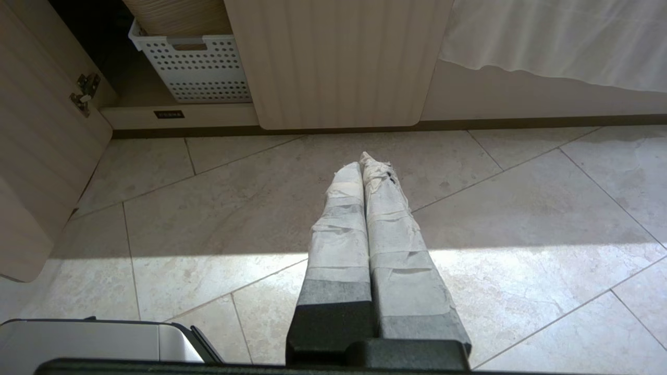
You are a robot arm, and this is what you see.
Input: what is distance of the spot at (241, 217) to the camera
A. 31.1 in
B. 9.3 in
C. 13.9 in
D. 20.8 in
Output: A. 31.1 in
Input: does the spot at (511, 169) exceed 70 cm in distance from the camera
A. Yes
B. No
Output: A. Yes
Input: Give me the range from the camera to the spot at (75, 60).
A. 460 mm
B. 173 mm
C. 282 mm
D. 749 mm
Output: D. 749 mm
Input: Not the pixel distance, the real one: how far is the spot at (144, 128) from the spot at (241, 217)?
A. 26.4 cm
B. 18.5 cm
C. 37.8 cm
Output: C. 37.8 cm
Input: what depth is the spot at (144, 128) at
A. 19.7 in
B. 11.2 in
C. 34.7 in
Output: C. 34.7 in
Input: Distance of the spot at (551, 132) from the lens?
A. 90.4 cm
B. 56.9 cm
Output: A. 90.4 cm
